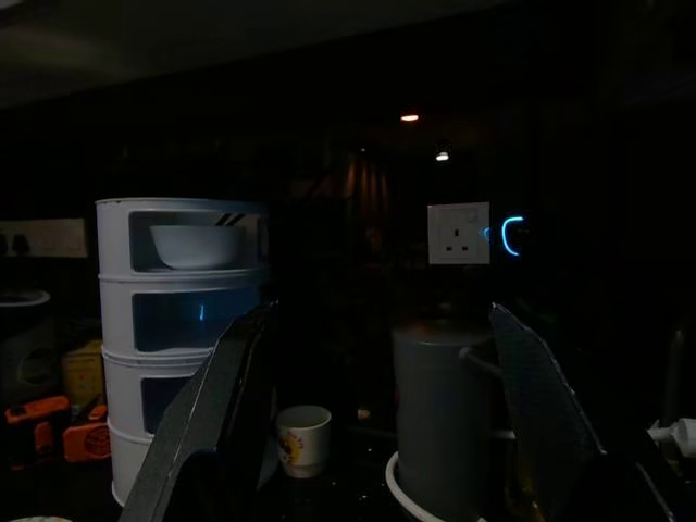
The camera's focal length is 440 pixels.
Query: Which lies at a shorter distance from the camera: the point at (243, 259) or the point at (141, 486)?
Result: point at (141, 486)
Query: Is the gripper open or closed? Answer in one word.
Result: Open
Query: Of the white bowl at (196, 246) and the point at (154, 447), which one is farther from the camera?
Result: white bowl at (196, 246)
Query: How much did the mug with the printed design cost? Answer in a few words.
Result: Can't tell from the photo.
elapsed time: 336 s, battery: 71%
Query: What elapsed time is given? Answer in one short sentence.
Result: The elapsed time is 336 s.
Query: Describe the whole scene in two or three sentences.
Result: This is a very dark indoor scene with a stacked white storage unit on the left that holds a bowl in its top compartment. A mug with a printed design and a grey cylindrical container stand on the dark surface between and behind the gripper's fingers. A white wall socket is on the right, with a glowing blue light beside it and some orange objects at the far left.
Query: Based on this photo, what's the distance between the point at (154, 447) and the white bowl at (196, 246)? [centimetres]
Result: 51.3
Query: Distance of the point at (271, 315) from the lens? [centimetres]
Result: 9.6
